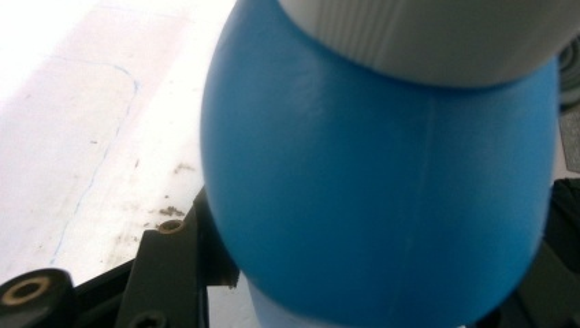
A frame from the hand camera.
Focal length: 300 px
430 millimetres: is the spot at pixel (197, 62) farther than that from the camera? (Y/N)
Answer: N
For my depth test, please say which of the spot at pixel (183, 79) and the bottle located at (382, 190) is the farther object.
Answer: spot at pixel (183, 79)
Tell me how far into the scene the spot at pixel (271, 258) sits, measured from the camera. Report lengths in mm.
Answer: 64
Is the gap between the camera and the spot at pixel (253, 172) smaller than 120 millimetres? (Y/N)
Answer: Y
